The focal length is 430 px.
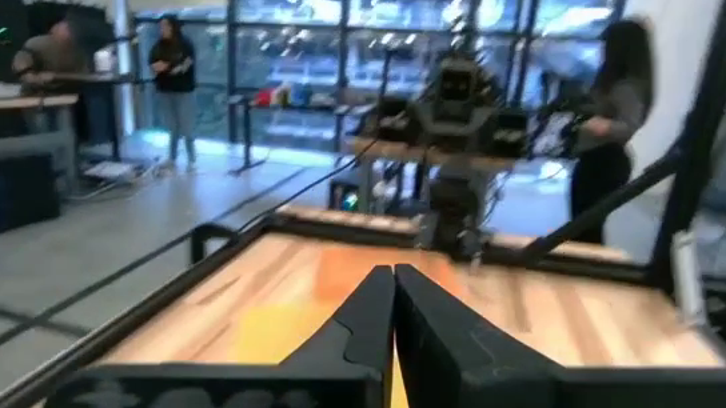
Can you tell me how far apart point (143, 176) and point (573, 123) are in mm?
3836

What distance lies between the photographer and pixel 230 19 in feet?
15.576

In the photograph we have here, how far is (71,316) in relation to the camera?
6.545ft

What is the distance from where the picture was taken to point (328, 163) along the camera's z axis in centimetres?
493.9

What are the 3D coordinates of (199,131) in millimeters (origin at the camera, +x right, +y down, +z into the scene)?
(-1952, -867, 5134)

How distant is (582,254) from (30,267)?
2.818 meters

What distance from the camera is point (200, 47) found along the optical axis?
4.880 m

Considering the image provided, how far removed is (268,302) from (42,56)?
3885 mm

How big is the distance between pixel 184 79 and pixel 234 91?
879mm

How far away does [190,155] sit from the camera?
4.458 meters

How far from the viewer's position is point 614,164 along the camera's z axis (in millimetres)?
2012

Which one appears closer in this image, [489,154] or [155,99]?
[489,154]

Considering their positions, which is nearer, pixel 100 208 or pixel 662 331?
pixel 662 331

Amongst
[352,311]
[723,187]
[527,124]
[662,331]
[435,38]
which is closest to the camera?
[352,311]

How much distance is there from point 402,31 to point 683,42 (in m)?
2.485

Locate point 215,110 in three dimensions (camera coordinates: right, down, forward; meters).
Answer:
(-1.721, -1.096, 5.024)

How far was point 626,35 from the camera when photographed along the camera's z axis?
6.507 feet

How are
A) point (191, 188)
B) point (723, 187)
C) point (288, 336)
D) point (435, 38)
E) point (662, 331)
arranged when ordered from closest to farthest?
1. point (288, 336)
2. point (662, 331)
3. point (723, 187)
4. point (191, 188)
5. point (435, 38)

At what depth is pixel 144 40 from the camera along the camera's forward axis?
15.586ft

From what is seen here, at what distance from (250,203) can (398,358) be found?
149.58 inches

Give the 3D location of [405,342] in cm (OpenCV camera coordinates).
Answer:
(0.9, 2.9, 8.9)

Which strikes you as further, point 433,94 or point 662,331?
point 662,331

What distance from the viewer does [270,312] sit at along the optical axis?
486mm
